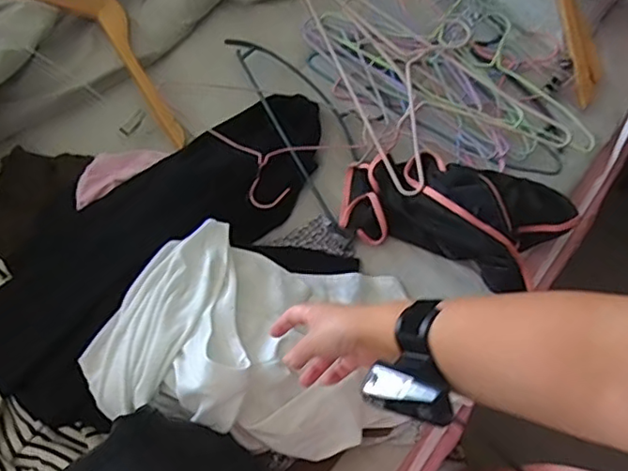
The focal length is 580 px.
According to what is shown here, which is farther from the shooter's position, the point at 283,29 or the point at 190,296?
the point at 283,29

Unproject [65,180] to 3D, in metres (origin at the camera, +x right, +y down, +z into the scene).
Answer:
(-0.363, -0.080, 0.848)

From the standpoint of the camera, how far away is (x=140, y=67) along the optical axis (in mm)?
914

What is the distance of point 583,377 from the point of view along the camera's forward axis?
35.1 cm

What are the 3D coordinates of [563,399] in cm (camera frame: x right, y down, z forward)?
(15.7, 10.3, 36.6)

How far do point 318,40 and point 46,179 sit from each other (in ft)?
1.577

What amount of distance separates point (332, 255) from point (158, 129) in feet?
1.100

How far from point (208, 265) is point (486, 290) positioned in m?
0.385

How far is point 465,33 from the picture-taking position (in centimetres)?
94.4

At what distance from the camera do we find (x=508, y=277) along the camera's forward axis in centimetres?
79.5

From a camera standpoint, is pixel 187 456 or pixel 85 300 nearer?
pixel 187 456

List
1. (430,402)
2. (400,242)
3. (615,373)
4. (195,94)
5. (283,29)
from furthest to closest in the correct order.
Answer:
1. (283,29)
2. (195,94)
3. (400,242)
4. (430,402)
5. (615,373)

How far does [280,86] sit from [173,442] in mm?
562

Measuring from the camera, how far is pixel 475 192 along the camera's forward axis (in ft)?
2.632

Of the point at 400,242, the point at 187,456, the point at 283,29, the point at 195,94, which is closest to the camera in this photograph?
the point at 187,456

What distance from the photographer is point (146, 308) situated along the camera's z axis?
70.4 cm

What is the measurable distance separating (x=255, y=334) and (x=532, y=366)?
1.277ft

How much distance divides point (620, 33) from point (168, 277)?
2.720 feet

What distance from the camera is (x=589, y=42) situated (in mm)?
945

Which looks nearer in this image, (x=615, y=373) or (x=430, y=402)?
(x=615, y=373)

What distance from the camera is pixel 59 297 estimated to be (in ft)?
2.516

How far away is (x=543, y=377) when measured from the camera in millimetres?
373

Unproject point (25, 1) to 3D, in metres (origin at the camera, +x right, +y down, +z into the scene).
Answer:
(-0.424, -0.344, 0.855)
